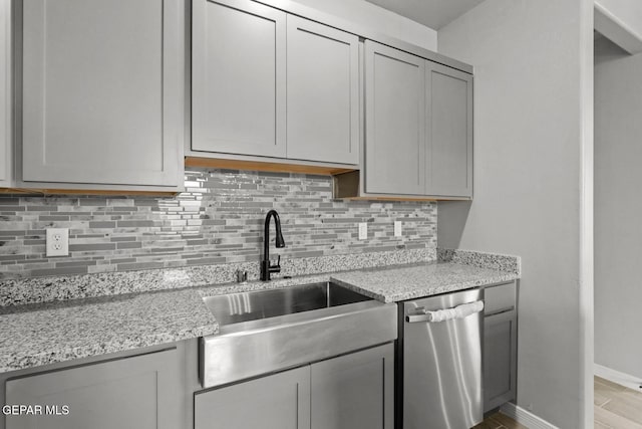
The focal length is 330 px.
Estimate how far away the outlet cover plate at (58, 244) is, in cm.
143.8
